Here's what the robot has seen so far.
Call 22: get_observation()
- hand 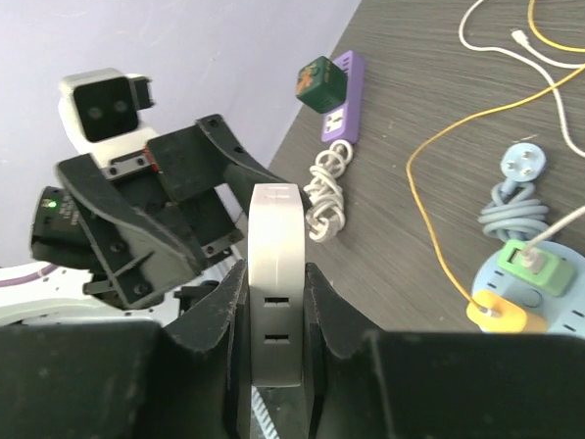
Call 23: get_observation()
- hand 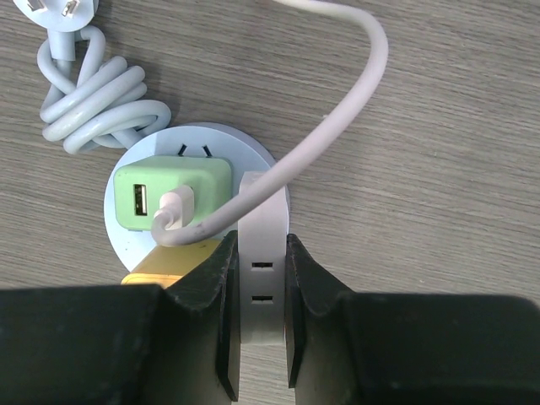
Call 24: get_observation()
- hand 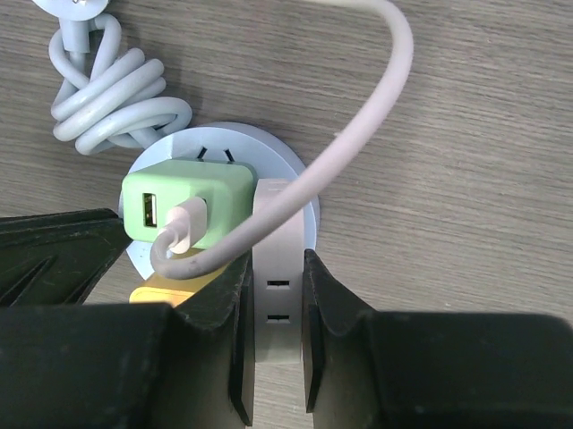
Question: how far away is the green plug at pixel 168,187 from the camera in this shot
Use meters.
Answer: 0.122 meters

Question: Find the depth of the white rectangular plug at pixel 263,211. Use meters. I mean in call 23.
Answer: 0.110 meters

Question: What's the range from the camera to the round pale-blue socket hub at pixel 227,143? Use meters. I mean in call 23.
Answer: 0.160 meters

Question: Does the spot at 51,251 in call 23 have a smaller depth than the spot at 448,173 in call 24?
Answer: no

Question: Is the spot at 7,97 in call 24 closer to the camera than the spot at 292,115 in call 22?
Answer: yes

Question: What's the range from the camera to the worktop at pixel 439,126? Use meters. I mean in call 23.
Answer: 0.183 meters

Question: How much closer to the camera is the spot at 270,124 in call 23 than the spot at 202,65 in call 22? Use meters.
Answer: 0.505 meters

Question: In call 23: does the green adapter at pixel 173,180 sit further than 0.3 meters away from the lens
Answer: no

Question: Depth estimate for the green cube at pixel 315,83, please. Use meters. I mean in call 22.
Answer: 0.554 meters

